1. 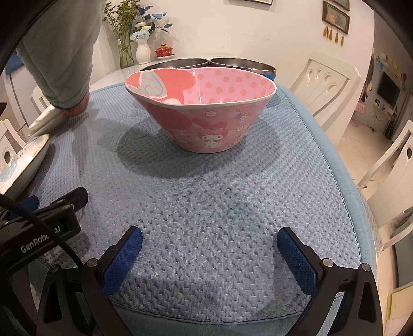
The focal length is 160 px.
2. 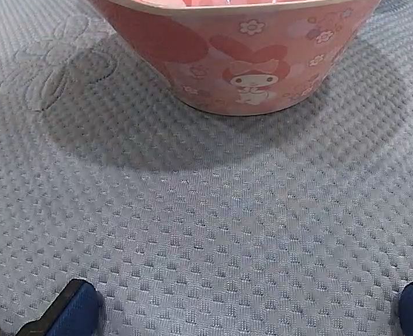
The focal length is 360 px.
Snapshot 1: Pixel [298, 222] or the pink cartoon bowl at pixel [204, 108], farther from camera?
pixel [298, 222]
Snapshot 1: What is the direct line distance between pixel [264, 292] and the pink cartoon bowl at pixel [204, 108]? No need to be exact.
120 millimetres
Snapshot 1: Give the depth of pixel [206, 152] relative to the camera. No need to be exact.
155 millimetres
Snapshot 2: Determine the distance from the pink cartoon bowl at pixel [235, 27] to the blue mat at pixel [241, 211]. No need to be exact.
63 millimetres
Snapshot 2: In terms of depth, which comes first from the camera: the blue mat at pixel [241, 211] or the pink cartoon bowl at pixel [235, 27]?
the pink cartoon bowl
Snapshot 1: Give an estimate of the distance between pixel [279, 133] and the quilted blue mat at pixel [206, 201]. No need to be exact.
133 millimetres
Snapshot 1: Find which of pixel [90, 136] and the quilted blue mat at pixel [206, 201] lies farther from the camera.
pixel [90, 136]
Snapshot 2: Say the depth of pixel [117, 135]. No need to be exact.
157 millimetres
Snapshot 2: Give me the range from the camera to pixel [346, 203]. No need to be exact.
123 millimetres
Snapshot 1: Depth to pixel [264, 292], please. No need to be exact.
80 millimetres
